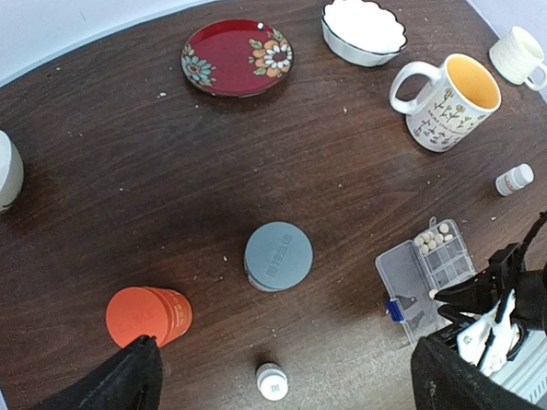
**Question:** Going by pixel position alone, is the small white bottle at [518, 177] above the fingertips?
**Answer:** yes

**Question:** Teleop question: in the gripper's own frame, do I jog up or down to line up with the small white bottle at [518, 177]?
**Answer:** down

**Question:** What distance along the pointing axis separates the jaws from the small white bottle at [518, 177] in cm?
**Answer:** 28.2 centimeters

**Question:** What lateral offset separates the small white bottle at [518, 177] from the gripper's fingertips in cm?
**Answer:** 33.5 centimeters to the right

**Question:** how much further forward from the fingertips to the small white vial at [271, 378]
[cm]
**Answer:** 9.8 centimeters

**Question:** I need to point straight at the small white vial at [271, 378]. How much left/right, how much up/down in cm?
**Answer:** 1.5 centimeters to the left; 16.7 centimeters down

